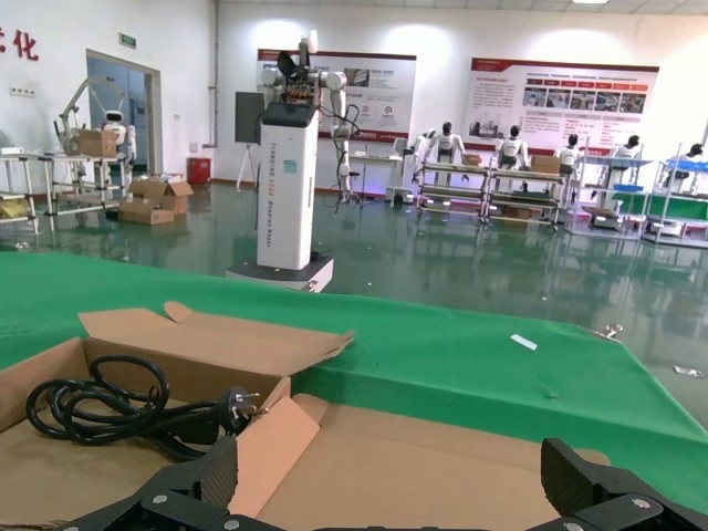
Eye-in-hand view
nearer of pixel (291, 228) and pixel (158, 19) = pixel (291, 228)
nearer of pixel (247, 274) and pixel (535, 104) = pixel (247, 274)
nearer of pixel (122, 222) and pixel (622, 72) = pixel (122, 222)
